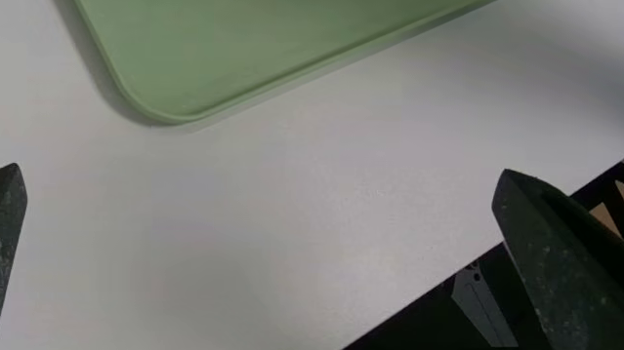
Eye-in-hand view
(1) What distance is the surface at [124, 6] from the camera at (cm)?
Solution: 32.1 cm.
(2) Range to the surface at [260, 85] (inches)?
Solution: 13.8 in.
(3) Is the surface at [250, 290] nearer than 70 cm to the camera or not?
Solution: Yes.
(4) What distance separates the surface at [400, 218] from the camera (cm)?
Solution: 37.5 cm.
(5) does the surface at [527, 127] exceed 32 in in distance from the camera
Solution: No.
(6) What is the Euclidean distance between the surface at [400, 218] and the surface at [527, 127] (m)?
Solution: 0.124 m.
